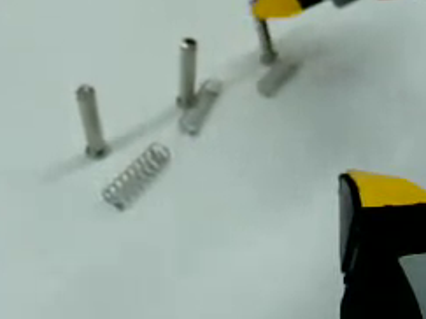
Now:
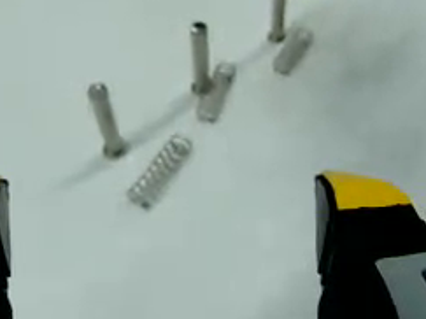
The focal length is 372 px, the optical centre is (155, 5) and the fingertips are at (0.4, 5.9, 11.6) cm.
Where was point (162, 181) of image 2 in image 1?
[138, 185]
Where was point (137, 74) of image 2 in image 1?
[126, 78]
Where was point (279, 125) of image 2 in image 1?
[258, 143]
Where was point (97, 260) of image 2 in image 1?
[69, 253]
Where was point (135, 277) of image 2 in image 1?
[105, 273]
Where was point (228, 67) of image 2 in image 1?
[214, 84]
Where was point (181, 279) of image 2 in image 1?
[148, 279]
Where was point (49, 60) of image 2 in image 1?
[44, 58]
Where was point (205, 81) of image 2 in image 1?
[191, 95]
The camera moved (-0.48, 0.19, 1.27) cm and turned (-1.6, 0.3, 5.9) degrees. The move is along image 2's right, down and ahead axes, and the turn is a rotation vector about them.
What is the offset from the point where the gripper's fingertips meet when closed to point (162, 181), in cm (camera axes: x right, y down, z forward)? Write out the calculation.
Match in image 1: (138, 185)
Lens distortion: too large to triangulate
Depth ≈ 21.2 cm
Right of the camera ≈ 0.4 cm
Down from the camera ≈ 10.9 cm
Offset = (right, down, depth) - fingertips = (0.4, 10.9, 21.2) - (0.4, 5.9, 11.6) = (0.0, 5.0, 9.6) cm
Between the fingers? no
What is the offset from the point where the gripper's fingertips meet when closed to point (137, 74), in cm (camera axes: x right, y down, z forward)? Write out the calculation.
Match in image 1: (126, 78)
Lens distortion: small
Corrected for the turn = (126, 78) rotated by (1.6, -0.3, -5.9) degrees = (131, 70)
Disparity in x = 131 - 137 = -6 px, too small to triangulate
Depth ≈ 30.3 cm
Right of the camera = (x - centre x) · depth / focal length = (137 - 155) · 30.3 / 372 = -1.5 cm
Down from the camera = (y - centre y) · depth / focal length = (74 - 5) · 30.3 / 372 = 5.6 cm
Offset = (right, down, depth) - fingertips = (-1.5, 5.6, 30.3) - (0.4, 5.9, 11.6) = (-1.9, -0.3, 18.7) cm
Between the fingers? no
